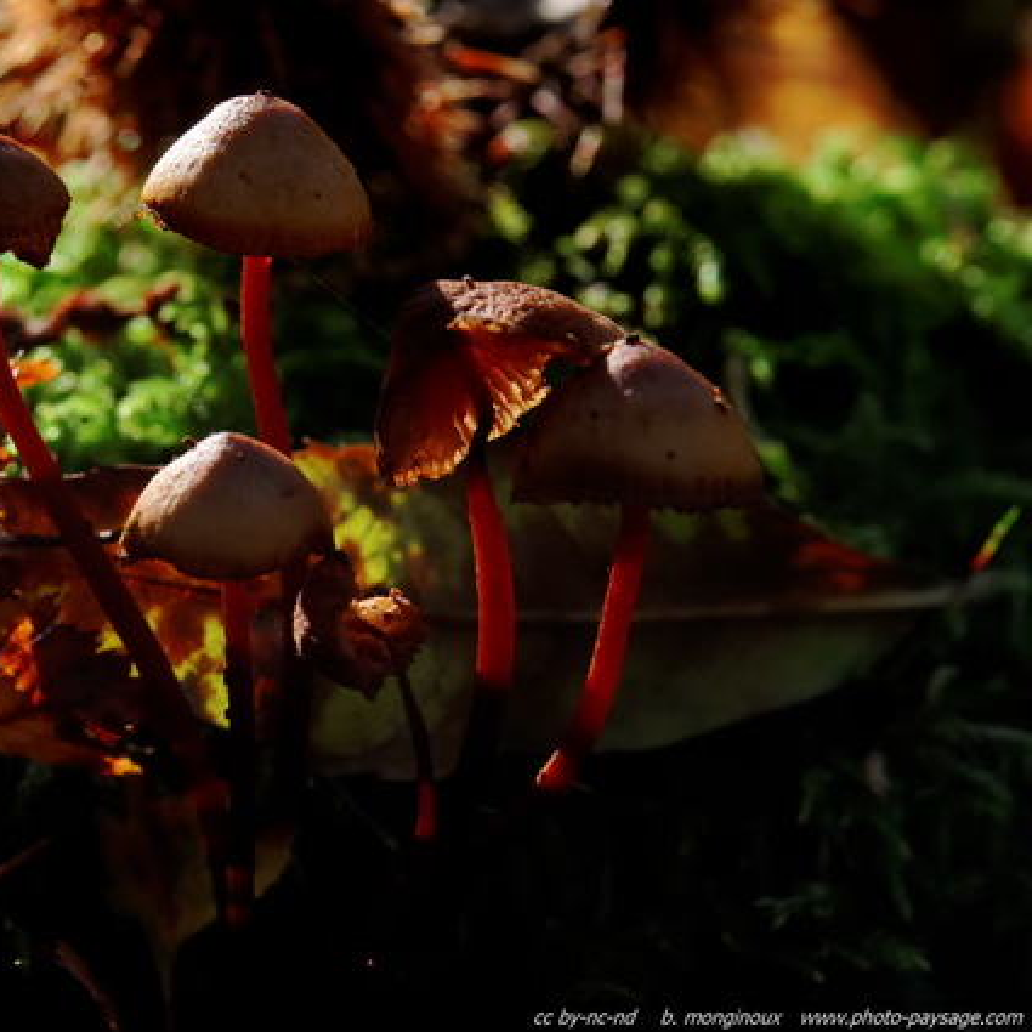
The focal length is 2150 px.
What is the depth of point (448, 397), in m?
0.173
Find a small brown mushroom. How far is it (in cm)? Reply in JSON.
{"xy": [27, 227], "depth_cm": 16.2}
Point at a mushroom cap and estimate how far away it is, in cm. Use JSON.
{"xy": [637, 438], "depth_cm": 15.5}
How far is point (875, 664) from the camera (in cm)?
21.5
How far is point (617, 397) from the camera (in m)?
0.156
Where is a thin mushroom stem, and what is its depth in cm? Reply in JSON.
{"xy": [98, 564], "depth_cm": 17.1}
